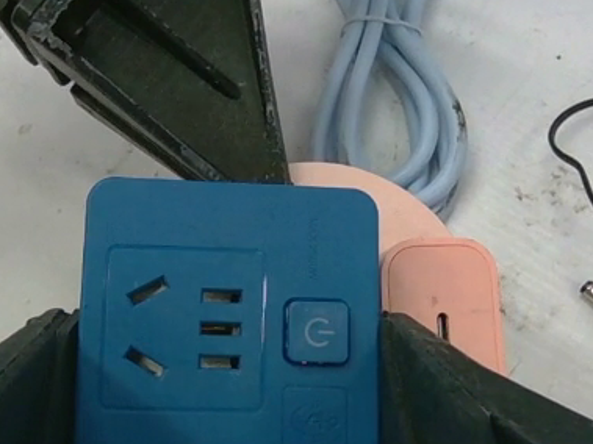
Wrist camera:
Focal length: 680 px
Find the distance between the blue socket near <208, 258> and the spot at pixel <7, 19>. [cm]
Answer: approx 10.3 cm
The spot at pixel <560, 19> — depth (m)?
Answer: Its depth is about 0.302 m.
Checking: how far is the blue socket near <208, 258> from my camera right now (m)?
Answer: Looks like 0.128 m.
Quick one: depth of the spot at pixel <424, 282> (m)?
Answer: I'd say 0.157 m.
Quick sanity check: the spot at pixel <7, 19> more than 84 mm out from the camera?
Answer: yes
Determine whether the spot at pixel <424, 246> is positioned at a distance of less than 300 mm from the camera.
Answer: yes
